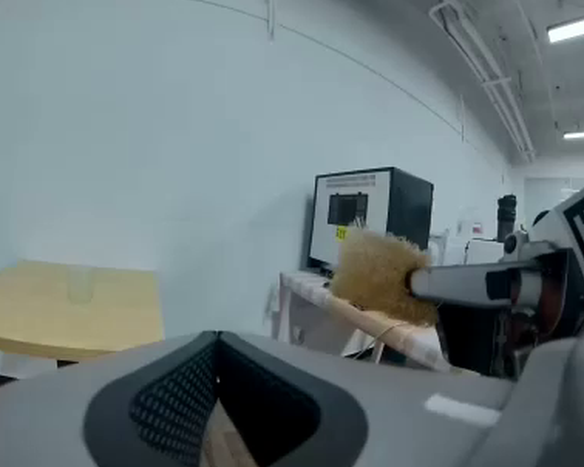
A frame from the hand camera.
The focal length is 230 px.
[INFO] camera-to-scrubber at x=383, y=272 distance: 20 cm
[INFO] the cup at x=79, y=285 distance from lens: 42 cm
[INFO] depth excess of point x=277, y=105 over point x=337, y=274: 92 cm
